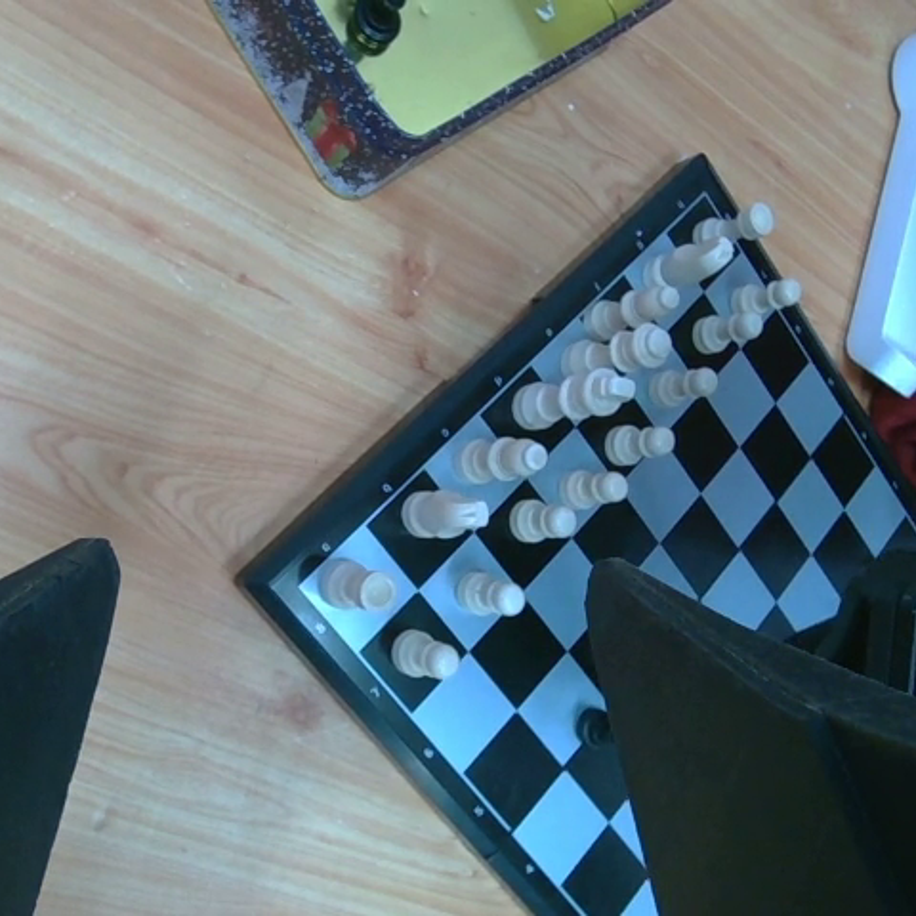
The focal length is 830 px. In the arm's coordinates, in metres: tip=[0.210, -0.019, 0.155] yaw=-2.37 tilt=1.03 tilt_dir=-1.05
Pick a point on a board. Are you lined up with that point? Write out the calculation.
Board: pixel (754, 520)
Spot straight below the gripper: (188, 559)
Error right in the picture ≈ 0.248 m
Error up in the picture ≈ 0.021 m
Picture right, in the arm's axes = (cos(yaw), sin(yaw)) = (cos(-2.37), sin(-2.37)) = (-0.717, -0.697)
Picture up, in the arm's axes = (-sin(yaw), cos(yaw)) = (0.697, -0.717)
Move = error right · picture right + error up · picture up = 0.248 · (-0.717, -0.697) + 0.021 · (0.697, -0.717) = (-0.163, -0.188) m
New position = tip + move = (0.210, -0.019) + (-0.163, -0.188) = (0.047, -0.207) m
Distance to move = √((-0.163)² + (-0.188)²) = 0.249 m
Lined up (within 0.02 m)? 0.249 ≥ 0.02, so no
